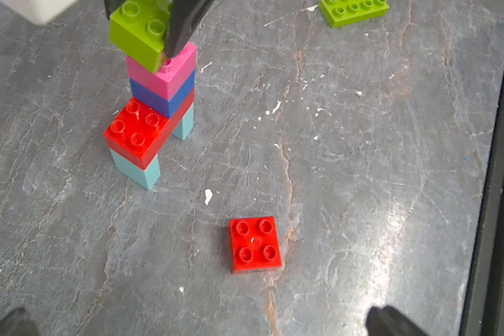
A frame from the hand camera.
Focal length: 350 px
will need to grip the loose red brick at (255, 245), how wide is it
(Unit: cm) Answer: It measures about 3.2 centimetres.
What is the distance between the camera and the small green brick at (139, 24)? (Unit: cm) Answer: It's roughly 18.3 centimetres from the lens.
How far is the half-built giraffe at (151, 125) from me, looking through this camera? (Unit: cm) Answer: Close to 23.1 centimetres.
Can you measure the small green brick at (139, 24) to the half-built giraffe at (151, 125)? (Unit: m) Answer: 0.069 metres or so.
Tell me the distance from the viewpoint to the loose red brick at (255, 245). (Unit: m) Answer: Somewhere near 0.239 metres.
